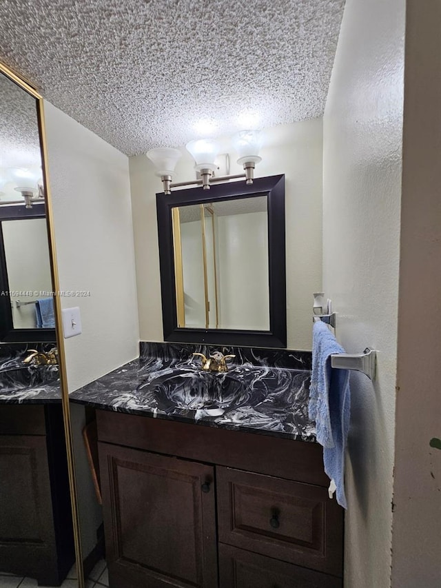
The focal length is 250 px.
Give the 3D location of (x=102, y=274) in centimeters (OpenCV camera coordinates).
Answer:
(-60, -10, 126)

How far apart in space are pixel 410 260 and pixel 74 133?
1.38 meters

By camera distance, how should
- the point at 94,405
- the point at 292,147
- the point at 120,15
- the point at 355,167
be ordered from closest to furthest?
the point at 355,167 → the point at 120,15 → the point at 94,405 → the point at 292,147

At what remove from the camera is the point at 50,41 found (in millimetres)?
754

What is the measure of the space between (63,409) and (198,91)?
4.56 feet

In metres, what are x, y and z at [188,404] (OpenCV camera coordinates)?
(-0.15, 0.51, 1.17)

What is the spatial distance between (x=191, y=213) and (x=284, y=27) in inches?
31.4

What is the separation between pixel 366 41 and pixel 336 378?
67 centimetres

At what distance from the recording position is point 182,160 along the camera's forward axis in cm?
134

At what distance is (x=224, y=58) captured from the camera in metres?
0.82

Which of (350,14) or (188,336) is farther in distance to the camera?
(188,336)

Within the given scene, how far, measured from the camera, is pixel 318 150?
115cm

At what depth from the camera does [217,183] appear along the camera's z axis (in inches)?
50.5

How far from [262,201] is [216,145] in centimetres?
34

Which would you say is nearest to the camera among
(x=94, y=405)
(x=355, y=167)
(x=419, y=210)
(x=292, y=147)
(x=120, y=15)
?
(x=419, y=210)

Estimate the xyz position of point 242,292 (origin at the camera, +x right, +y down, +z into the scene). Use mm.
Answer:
(118, -7, 1316)

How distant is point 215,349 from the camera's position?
1368 millimetres

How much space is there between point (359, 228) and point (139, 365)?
1.26m

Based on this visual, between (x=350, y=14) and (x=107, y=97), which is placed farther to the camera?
(x=107, y=97)

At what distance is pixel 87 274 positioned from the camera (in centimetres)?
118

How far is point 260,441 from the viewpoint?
2.68 feet

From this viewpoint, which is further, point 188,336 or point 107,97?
point 188,336

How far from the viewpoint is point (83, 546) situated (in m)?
1.15
